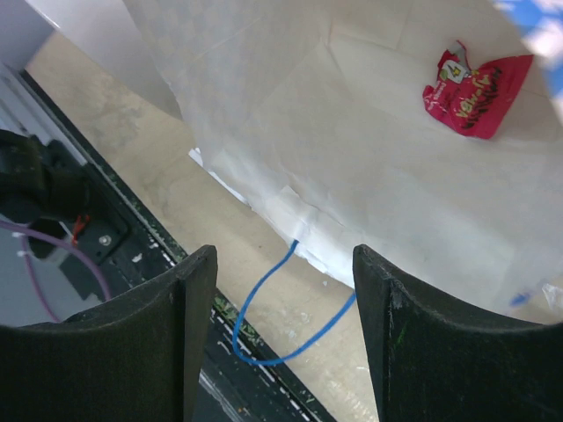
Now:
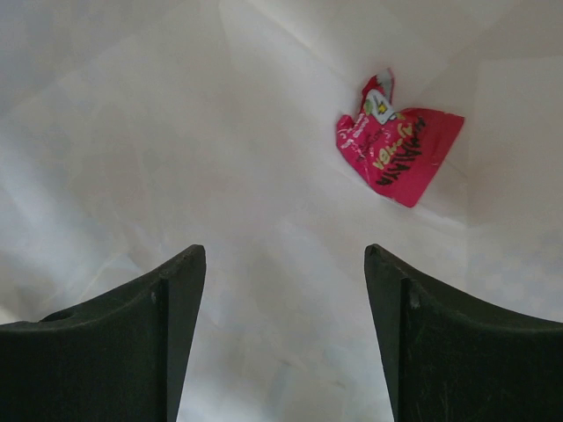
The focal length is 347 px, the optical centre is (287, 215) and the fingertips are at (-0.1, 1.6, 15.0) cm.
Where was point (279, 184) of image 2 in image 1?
[383, 144]
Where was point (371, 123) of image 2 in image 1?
[449, 85]
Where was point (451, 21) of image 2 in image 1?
out of view
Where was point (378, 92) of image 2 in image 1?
[451, 61]
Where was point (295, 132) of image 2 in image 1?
[392, 108]
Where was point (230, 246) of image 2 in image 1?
[349, 184]
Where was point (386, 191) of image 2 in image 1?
[469, 132]
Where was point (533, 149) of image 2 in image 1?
out of view
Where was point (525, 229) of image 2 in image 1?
out of view
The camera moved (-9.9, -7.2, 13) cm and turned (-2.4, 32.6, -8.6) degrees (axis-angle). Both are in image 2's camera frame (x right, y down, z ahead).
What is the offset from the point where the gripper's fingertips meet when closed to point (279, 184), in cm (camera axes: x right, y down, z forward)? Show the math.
In image 1: (383, 144)
Lens distortion: small
With the camera's turn undone = (383, 144) rotated by (2.4, -32.6, 8.6) degrees = (192, 128)
Parallax in x = 192 − 279 = -87 px
Pixels from centre = 192 − 287 = -95 px
Depth = (focal length × move right − pixels from centre × move ahead) ÷ parallax = (347 × (-9.9) − (-95) × 13) ÷ (-87) = (-3435.3 − (-1235)) ÷ (-87) = -2200.3 ÷ (-87) = 25.3 cm
Right of the camera = (x − centre x) × depth ÷ focal length = (279 − 287) × 25.3 ÷ 347 = -0.6 cm
Down from the camera = (y − centre y) × depth ÷ focal length = (184 − 215) × 25.3 ÷ 347 = -2.3 cm
From the fingertips = (right, down, depth) − fingertips = (-0.6, -2.3, 25.3) − (-0.1, 1.6, 15.0) = (-0.5, -3.9, 10.3) cm
Would the fingertips close on that exact spot? no
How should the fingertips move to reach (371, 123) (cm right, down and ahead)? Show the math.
In image 1: (449, 85)
Lens distortion: small
With the camera's turn undone = (449, 85) rotated by (2.4, -32.6, 8.6) degrees = (259, 91)
Parallax in x = 259 − 371 = -112 px
Pixels from centre = 259 − 287 = -28 px
Depth = (focal length × move right − pixels from centre × move ahead) ÷ parallax = (347 × (-9.9) − (-28) × 13) ÷ (-112) = (-3435.3 − (-364)) ÷ (-112) = -3071.3 ÷ (-112) = 27.4 cm
Right of the camera = (x − centre x) × depth ÷ focal length = (371 − 287) × 27.4 ÷ 347 = 6.6 cm
Down from the camera = (y − centre y) × depth ÷ focal length = (123 − 215) × 27.4 ÷ 347 = -7.3 cm
From the fingertips = (right, down, depth) − fingertips = (6.6, -7.3, 27.4) − (-0.1, 1.6, 15.0) = (6.7, -8.9, 12.4) cm
Would the fingertips close on that exact spot? no
